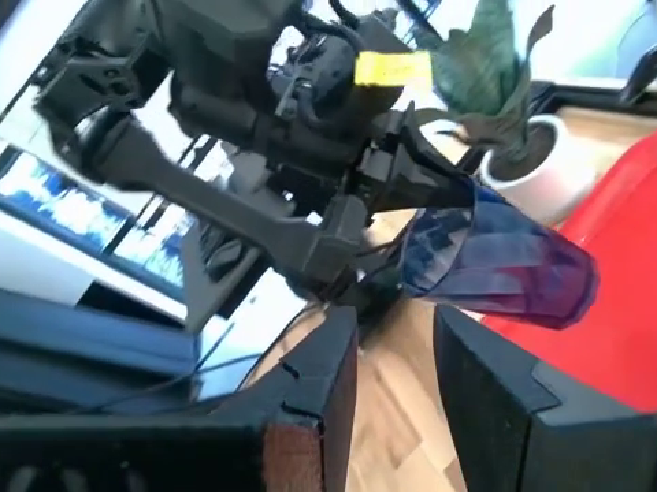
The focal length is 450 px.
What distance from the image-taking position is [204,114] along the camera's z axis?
11.15 inches

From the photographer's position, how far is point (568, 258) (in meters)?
0.28

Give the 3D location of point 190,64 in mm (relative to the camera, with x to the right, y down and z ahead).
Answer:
(-76, -100, 250)

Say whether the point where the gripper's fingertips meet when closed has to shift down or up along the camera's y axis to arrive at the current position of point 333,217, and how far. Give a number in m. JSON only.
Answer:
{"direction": "up", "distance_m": 0.036}

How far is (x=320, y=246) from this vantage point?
0.27 metres

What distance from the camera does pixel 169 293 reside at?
348.1 cm

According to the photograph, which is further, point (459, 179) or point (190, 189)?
point (190, 189)

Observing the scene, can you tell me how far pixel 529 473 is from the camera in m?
0.06

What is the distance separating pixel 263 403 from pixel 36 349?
309.8cm

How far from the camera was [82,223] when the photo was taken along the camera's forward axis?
3.18 metres

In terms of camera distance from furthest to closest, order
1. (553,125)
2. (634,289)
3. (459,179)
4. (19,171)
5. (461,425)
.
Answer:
(19,171) > (553,125) > (634,289) > (459,179) > (461,425)

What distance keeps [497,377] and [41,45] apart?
10.604 feet

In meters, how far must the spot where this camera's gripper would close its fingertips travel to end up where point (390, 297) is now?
0.49

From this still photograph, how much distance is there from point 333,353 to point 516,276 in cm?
22.6

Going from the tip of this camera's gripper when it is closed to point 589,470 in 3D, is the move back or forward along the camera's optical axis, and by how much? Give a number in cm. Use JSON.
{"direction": "back", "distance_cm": 6.2}

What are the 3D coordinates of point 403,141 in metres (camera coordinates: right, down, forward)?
(0.052, -0.072, 0.303)

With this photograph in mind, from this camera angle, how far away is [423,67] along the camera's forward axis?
0.802 feet

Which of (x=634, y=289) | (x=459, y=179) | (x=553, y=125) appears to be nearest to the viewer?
(x=459, y=179)

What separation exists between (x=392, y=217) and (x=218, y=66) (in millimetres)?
493

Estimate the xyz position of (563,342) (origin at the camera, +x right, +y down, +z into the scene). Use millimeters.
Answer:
(212, 87, 385)

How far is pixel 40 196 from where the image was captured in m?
3.05

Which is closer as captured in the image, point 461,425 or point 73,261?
point 461,425

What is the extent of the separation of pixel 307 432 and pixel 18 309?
11.004 ft

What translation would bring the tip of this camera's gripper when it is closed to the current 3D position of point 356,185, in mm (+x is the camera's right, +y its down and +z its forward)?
(1, -58, 180)

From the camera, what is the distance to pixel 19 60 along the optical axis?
2.62m

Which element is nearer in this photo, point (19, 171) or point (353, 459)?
point (353, 459)

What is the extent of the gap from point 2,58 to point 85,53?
3010mm
